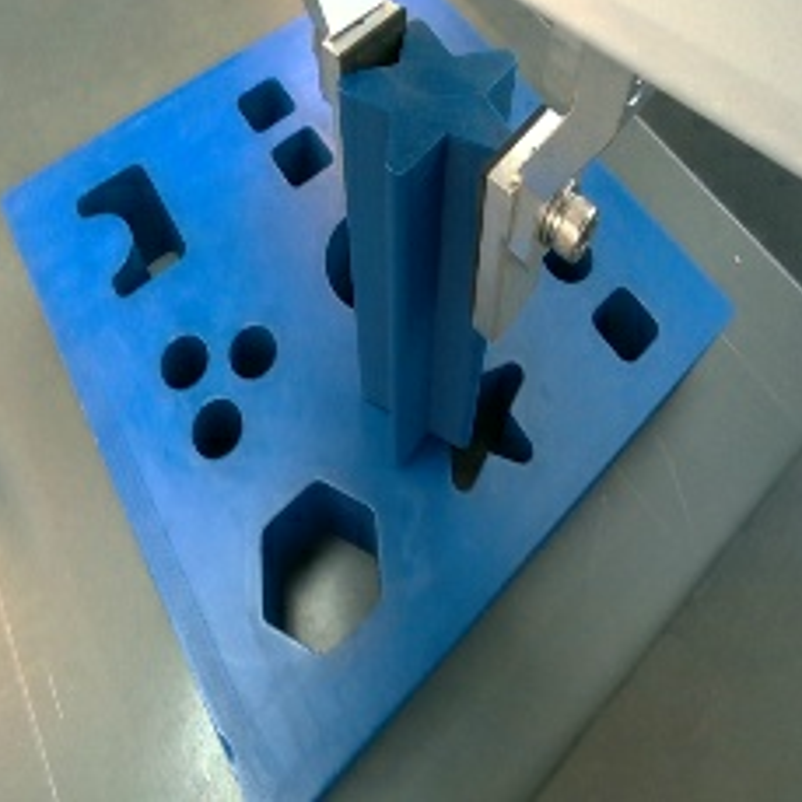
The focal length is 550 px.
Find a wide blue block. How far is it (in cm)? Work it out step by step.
Pixel: (264, 467)
Edges: (87, 143), (513, 569)
Size in pixels = sqrt((513 - 87)**2 + (569 - 143)**2) = 602 px
Actual size ~ 23.4 cm
Depth = focal length * actual size / size in pixels = 550 * 23.4 / 602 = 21.4 cm
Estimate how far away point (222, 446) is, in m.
0.219
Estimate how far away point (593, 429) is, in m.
0.205
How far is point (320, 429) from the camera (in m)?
0.201
